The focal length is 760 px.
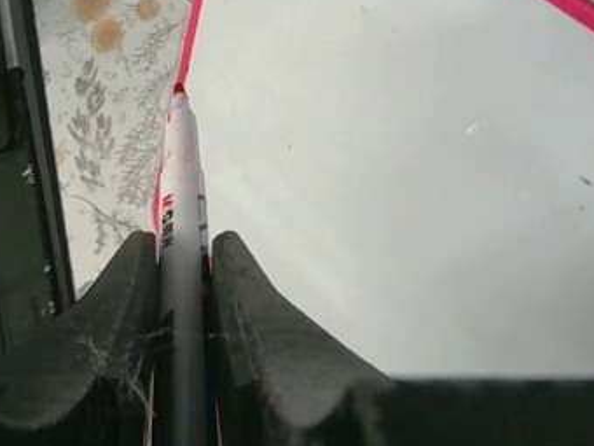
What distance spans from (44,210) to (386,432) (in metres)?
0.55

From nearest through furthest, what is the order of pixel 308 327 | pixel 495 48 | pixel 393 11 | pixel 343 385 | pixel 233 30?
pixel 343 385 → pixel 308 327 → pixel 495 48 → pixel 393 11 → pixel 233 30

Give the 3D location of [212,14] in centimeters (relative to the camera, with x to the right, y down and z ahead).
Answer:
(-4.1, -10.1, 36.0)

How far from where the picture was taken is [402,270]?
0.33m

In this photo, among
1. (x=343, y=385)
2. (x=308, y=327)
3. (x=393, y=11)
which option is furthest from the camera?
(x=393, y=11)

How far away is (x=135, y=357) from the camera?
90 millimetres

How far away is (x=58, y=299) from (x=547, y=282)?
0.36 m

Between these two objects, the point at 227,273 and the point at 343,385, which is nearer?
the point at 343,385

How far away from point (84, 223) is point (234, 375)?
1.560 feet

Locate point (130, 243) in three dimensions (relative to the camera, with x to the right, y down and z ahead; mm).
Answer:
(-30, 4, 132)

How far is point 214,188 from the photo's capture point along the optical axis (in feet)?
1.33

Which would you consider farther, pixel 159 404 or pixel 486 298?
pixel 486 298

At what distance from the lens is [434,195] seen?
30.6 centimetres

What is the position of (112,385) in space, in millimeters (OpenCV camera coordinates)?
(-19, 16, 77)

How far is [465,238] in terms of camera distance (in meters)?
0.30

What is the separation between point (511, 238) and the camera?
29.0cm

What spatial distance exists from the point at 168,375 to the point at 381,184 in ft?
0.73

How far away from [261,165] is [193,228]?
0.23m

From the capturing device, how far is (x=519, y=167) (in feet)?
0.90

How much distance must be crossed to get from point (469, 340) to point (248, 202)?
12.7 cm

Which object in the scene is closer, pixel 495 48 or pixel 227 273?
pixel 227 273

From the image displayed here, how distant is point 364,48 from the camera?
0.30 m

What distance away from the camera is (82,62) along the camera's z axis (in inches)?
22.46
